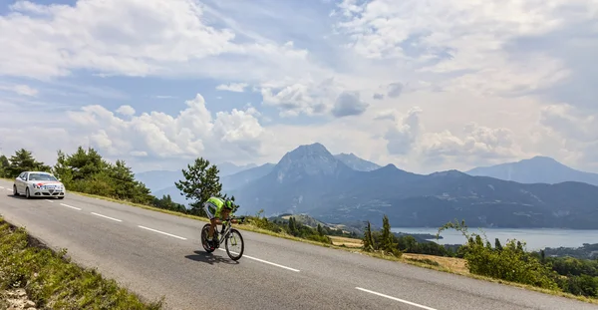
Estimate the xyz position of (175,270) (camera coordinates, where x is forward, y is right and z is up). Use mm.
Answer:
(9133, -3206, -3011)

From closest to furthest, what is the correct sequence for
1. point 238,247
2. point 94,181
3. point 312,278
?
point 312,278 < point 238,247 < point 94,181

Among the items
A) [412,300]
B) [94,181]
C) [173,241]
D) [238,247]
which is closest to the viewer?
[412,300]

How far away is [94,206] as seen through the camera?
22.8 metres

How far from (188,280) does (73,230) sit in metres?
8.52

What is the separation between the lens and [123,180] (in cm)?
6303

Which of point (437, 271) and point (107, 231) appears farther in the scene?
point (107, 231)

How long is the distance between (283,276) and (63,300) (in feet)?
15.6

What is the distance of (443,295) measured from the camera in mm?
7992

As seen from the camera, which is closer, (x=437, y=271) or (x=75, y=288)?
(x=75, y=288)

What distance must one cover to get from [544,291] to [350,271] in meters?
5.02

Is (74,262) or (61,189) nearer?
(74,262)

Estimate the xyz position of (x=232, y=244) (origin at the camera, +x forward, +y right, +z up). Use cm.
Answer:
(1072, -203, -274)

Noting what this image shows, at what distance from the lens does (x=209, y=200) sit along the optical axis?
1133cm

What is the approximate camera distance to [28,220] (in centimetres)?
1584

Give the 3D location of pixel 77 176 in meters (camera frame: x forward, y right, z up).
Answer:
(54.28, -34.33, -3.39)

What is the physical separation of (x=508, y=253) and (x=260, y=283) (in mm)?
9283

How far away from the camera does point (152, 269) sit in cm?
913

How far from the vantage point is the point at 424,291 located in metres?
8.23

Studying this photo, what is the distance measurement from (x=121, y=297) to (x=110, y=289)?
0.61 meters

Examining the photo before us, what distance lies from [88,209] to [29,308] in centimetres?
1555

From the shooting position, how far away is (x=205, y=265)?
9.77 meters

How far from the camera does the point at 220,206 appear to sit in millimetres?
10789
